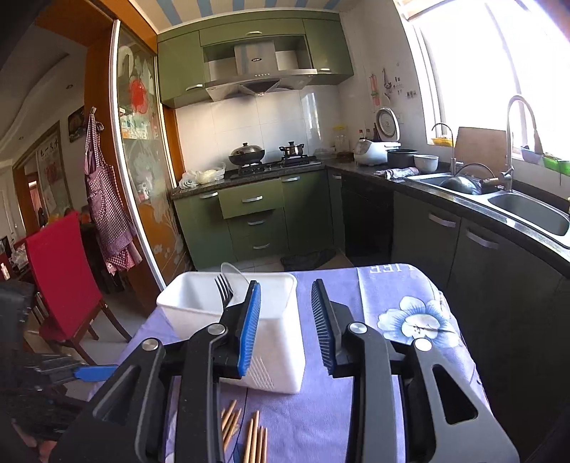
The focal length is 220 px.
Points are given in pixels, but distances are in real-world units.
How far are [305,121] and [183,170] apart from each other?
1.330m

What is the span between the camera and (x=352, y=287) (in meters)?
0.406

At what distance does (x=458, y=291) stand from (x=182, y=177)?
206.1 centimetres

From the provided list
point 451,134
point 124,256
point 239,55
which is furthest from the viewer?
point 239,55

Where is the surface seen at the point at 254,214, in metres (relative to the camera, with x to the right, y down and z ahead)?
(-0.224, -0.164, 1.726)

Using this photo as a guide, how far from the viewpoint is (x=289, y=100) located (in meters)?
1.941

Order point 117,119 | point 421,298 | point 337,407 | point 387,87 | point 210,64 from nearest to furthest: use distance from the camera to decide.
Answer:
point 337,407 → point 421,298 → point 117,119 → point 387,87 → point 210,64

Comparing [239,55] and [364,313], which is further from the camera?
[239,55]

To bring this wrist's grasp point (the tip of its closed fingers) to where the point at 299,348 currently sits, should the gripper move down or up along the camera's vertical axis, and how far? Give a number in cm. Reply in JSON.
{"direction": "down", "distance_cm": 8.8}

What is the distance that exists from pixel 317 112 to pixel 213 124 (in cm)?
108.1

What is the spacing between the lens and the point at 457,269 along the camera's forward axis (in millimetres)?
558

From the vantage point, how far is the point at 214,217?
1685 millimetres

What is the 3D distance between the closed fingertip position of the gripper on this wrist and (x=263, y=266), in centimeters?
183.2

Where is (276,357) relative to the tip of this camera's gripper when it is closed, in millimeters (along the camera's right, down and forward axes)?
(-8, 77, 54)

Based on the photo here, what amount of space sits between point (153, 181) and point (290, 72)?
136.1cm

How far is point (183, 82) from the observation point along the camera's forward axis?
4.533 feet

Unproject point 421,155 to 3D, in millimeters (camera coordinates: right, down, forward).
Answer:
(770, -443, 984)

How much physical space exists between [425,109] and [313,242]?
142.2 cm

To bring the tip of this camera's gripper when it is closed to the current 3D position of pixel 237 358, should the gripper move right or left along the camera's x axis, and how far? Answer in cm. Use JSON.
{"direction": "left", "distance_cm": 1.8}

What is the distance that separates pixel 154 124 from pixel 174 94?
0.328 meters

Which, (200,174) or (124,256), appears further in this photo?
(200,174)

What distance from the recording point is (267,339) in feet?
0.560

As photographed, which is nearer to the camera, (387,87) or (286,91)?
(387,87)

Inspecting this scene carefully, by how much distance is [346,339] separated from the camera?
7.6 cm

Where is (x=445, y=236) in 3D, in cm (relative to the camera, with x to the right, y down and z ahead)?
(55.5, 0.5, 60.1)

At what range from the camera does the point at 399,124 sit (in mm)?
1356

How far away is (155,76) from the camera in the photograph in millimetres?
1293
